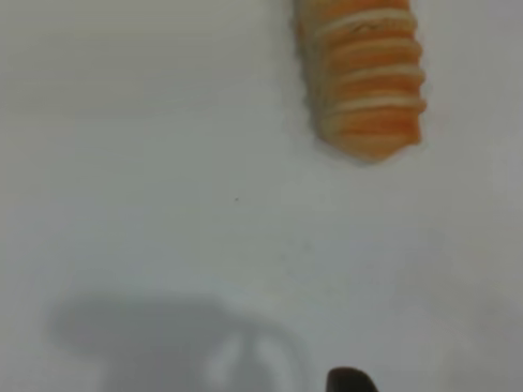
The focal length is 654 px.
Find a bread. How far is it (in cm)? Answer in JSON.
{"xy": [362, 76], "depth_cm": 35.6}
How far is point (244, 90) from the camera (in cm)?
39.1
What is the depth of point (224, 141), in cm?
38.7
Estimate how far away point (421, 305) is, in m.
0.388
